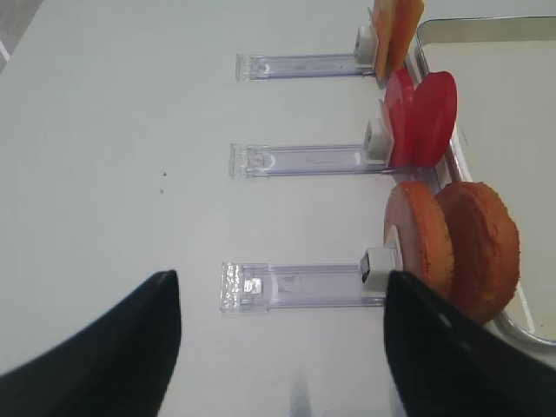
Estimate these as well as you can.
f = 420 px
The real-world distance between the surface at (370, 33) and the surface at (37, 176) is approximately 0.363 m.
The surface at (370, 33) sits 0.456 m from the camera.
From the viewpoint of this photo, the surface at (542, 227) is 0.353 m away.
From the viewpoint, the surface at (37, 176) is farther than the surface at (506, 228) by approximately 0.161 m.
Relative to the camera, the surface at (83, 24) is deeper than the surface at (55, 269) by 0.203 m.
